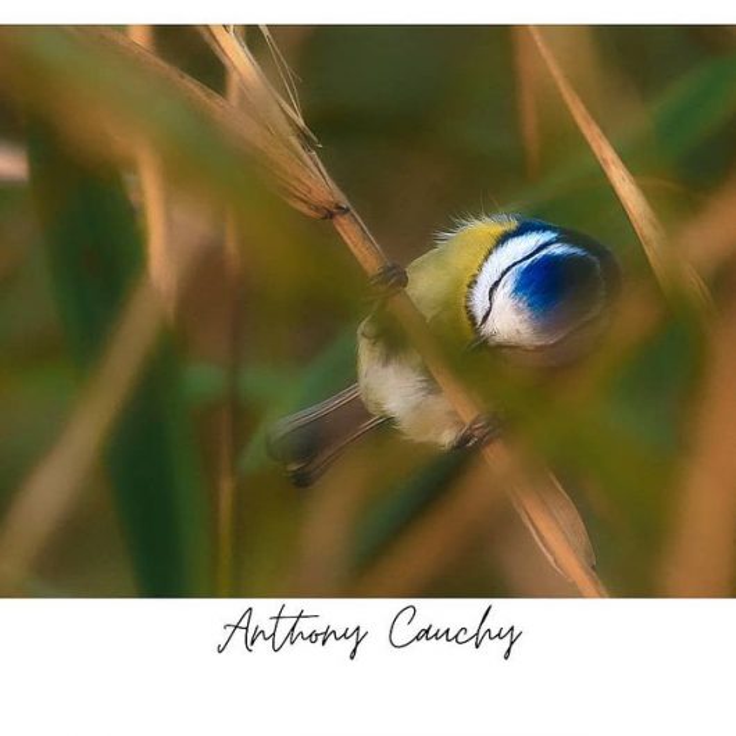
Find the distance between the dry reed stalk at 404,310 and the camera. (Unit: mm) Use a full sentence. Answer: The range from the camera to the dry reed stalk at 404,310 is 369 millimeters.
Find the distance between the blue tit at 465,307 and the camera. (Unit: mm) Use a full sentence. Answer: The range from the camera to the blue tit at 465,307 is 369 millimeters.
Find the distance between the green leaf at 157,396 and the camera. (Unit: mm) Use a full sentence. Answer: The range from the camera to the green leaf at 157,396 is 370 millimeters.
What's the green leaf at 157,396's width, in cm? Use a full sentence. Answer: The green leaf at 157,396 is approximately 2.6 centimeters in width.
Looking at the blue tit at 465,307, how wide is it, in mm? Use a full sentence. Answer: From the image, the width of the blue tit at 465,307 is estimated at 50 millimeters.
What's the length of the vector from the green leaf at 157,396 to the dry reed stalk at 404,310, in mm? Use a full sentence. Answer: From the green leaf at 157,396 to the dry reed stalk at 404,310 it is 71 millimeters.
